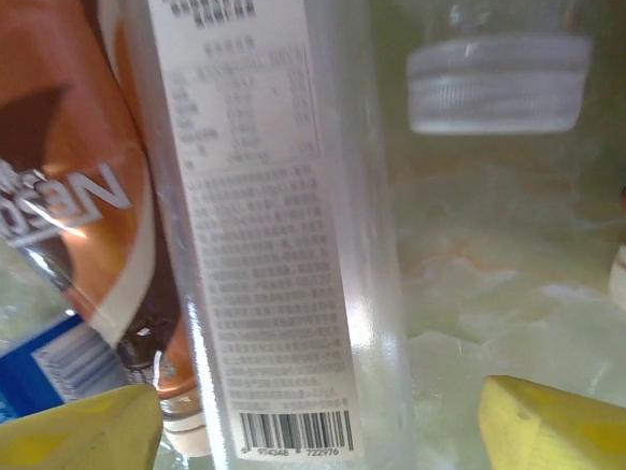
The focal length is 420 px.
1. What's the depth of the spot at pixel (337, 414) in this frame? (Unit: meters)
0.098 meters
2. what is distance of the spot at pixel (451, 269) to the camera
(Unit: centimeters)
14.4 centimeters
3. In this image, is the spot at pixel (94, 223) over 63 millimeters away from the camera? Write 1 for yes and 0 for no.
1
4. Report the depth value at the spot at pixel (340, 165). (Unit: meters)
0.089 meters
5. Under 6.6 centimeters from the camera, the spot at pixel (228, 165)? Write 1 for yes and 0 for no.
0
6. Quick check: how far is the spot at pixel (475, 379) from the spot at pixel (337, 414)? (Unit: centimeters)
7.5 centimeters
